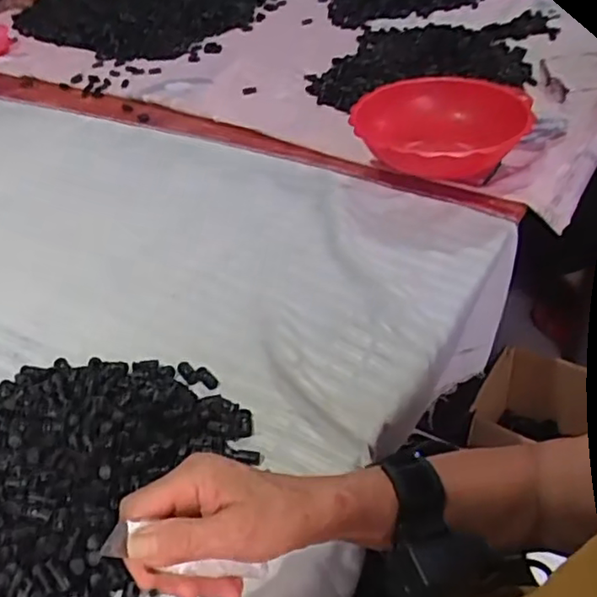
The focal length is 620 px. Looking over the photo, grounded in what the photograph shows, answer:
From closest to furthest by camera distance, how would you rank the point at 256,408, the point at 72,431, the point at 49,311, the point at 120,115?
the point at 72,431 → the point at 256,408 → the point at 49,311 → the point at 120,115

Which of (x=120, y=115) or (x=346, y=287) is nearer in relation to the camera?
(x=346, y=287)

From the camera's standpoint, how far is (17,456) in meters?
0.525

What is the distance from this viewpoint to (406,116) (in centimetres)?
90.9

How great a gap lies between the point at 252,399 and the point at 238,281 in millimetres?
189

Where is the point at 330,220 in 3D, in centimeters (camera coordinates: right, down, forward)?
(4.3, -10.4, 82.8)

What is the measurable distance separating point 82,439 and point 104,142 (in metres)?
0.669

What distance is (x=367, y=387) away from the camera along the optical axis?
2.017 ft

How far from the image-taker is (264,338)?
667 millimetres

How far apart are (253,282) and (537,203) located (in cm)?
39.9

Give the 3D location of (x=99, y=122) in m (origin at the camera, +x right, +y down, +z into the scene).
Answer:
(-0.365, -0.322, 1.138)

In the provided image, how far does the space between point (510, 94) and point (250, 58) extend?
0.658 m

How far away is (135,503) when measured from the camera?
1.109 ft

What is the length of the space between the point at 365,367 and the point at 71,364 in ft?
1.010

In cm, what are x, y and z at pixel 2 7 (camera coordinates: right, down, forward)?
(-88.1, -86.9, 185.5)

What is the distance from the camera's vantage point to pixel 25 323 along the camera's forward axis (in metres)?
0.708

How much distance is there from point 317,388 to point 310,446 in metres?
0.063

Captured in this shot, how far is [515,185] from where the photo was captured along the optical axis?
0.859 meters

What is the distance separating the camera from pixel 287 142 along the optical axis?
101.6cm

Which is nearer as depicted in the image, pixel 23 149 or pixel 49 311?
pixel 49 311

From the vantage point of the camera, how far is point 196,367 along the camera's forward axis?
25.15 inches

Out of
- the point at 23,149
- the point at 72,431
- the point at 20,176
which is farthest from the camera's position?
the point at 23,149

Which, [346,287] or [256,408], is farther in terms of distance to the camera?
[346,287]
